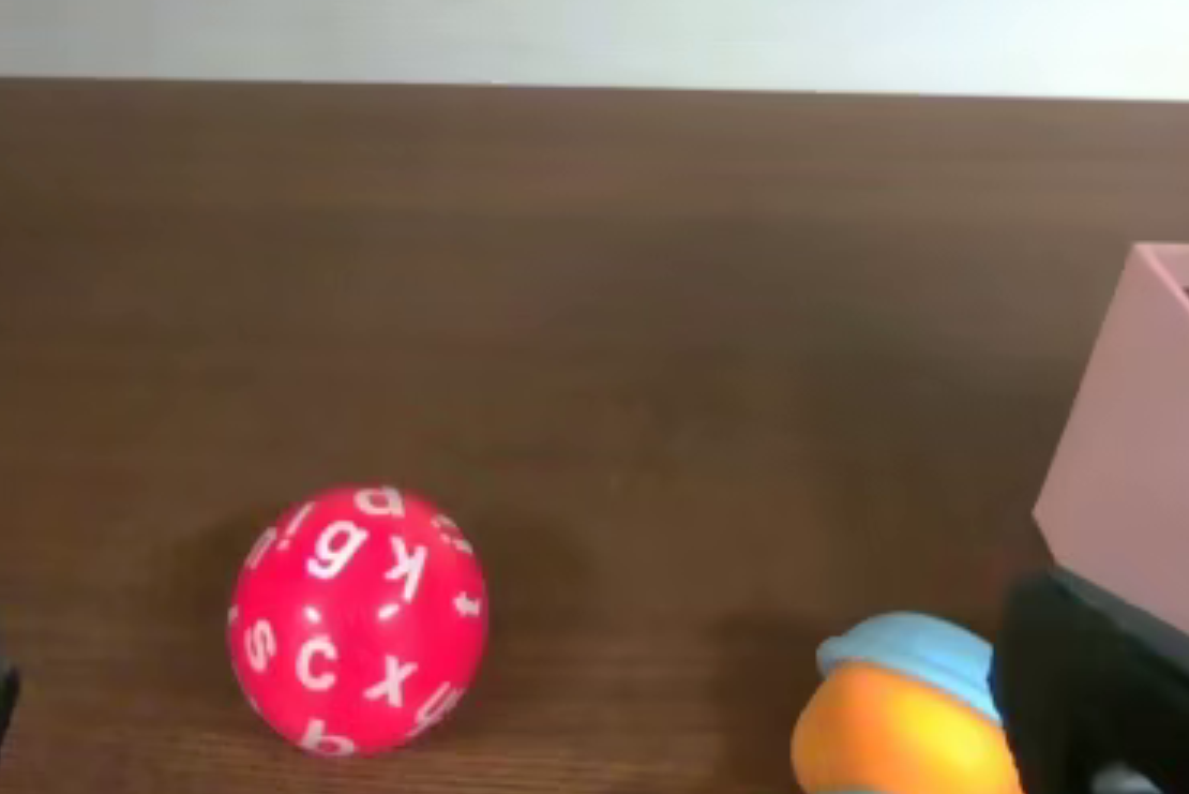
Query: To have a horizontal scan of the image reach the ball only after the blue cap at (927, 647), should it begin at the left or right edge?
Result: right
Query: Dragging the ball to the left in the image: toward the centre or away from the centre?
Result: away from the centre
